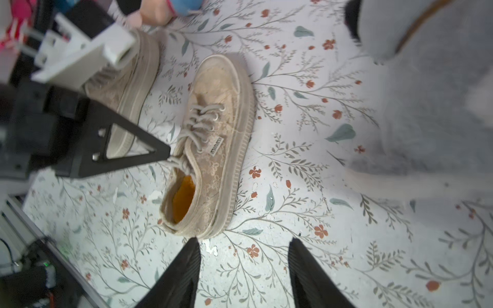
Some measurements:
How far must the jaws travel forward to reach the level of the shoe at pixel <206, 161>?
4.5 in

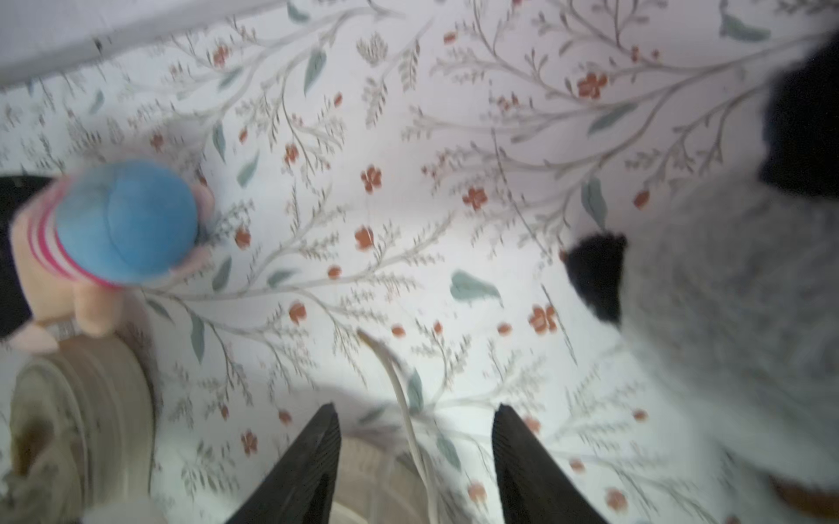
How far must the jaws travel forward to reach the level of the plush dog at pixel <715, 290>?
0.8 in

